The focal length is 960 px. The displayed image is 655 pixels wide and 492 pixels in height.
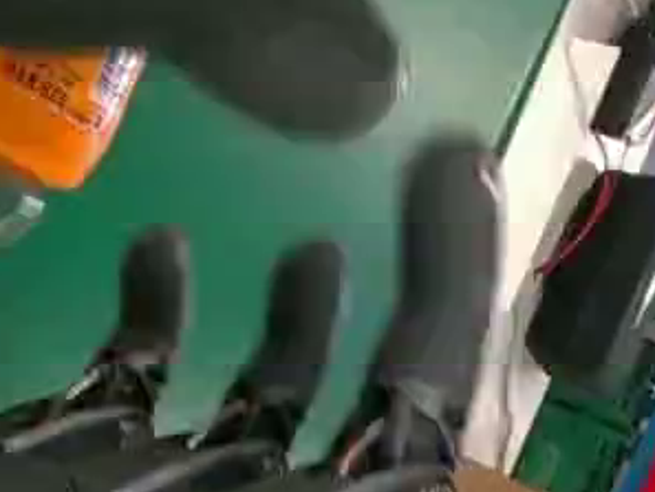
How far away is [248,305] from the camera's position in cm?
54.7

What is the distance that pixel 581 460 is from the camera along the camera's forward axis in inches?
90.24

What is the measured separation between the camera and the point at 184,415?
0.526 m

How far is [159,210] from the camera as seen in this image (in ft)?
1.464
